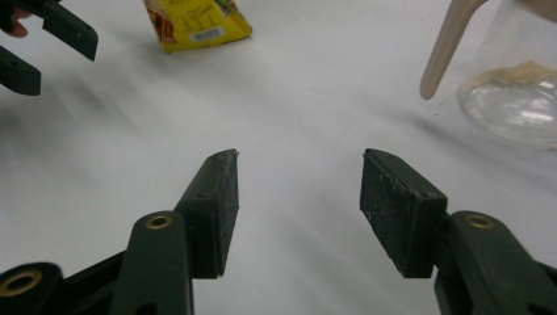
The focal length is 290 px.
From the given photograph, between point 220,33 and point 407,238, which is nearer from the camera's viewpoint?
point 407,238

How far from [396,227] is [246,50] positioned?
9.73 inches

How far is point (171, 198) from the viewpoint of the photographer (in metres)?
0.193

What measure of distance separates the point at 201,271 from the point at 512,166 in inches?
7.33

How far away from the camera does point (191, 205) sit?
70 mm

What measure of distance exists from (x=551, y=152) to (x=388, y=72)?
4.60 inches

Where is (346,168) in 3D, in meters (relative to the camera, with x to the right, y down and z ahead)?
(0.044, 0.007, 0.185)

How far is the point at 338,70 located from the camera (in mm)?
244

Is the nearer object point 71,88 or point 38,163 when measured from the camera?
point 38,163

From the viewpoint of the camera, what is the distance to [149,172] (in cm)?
21.0

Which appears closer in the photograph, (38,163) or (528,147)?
(528,147)

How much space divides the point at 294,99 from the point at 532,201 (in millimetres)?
163

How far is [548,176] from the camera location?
161 millimetres

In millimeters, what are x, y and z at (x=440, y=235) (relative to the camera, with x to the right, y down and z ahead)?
(40, 19, 70)

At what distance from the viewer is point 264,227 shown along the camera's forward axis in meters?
0.170

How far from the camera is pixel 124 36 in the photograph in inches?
13.46

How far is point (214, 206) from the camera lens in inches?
2.80
